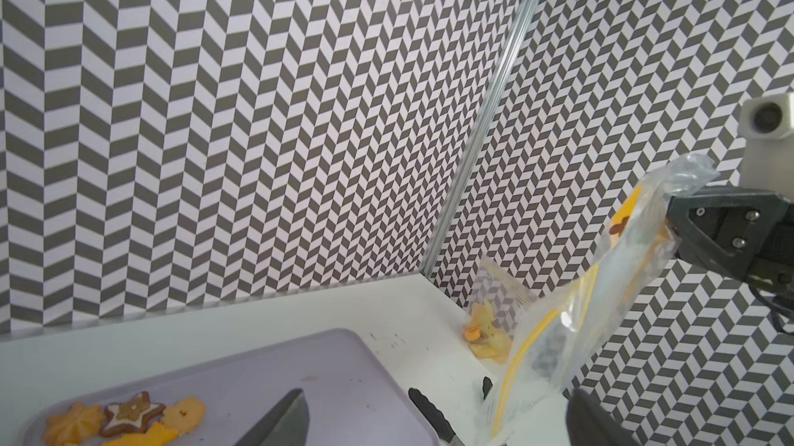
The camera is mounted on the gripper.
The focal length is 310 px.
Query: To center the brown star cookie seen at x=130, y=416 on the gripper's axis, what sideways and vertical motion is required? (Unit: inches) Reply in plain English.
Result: The in-plane displacement from the gripper axis to the brown star cookie seen at x=130, y=416 amounts to 12.2 in to the left and 9.4 in down.
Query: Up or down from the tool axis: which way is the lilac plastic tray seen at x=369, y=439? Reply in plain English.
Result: In the gripper's frame, the vertical direction toward the lilac plastic tray seen at x=369, y=439 is down.
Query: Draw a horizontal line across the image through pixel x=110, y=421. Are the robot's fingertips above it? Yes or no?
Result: Yes.
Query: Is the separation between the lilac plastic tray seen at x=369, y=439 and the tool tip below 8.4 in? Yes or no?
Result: No
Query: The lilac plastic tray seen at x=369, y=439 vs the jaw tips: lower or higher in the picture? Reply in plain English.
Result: In the picture, the lilac plastic tray seen at x=369, y=439 appears lower than the jaw tips.
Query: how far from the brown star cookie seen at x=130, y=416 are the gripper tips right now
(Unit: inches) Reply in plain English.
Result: The brown star cookie seen at x=130, y=416 is 16.5 in away.
